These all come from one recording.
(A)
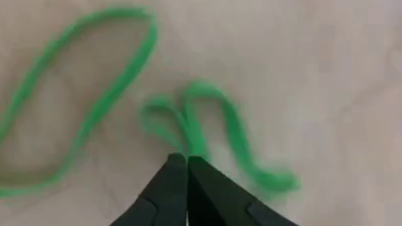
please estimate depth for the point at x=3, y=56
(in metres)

0.092 metres

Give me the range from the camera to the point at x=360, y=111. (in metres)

0.137 metres

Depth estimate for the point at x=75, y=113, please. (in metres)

0.103 metres

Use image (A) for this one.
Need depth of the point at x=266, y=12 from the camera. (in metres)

0.114 metres

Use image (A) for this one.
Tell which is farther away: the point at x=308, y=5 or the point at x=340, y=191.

the point at x=340, y=191

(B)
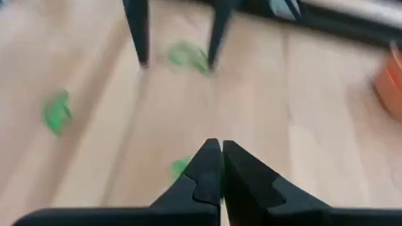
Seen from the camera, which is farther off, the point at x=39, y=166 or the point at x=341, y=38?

the point at x=341, y=38

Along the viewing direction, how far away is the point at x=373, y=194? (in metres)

0.317 metres

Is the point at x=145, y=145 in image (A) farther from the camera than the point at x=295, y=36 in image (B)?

no

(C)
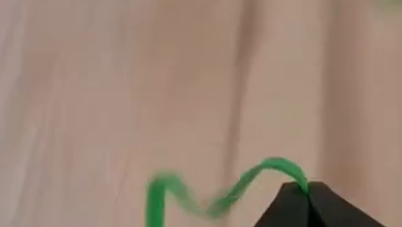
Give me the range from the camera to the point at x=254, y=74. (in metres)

0.220 metres

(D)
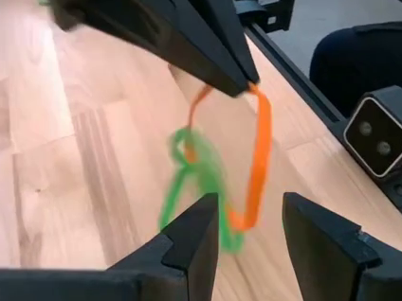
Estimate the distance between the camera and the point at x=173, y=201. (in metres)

0.208 metres

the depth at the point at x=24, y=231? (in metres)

0.202 metres

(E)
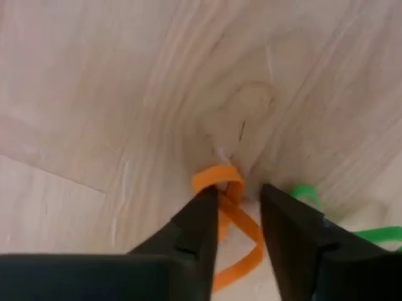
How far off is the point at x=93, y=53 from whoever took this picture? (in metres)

0.085 metres

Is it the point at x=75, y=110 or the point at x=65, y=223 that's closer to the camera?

the point at x=75, y=110

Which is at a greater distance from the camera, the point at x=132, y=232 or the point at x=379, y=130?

the point at x=132, y=232

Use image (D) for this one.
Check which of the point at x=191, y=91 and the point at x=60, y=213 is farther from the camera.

the point at x=191, y=91

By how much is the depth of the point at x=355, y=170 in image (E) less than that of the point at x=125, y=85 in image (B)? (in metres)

0.234 metres

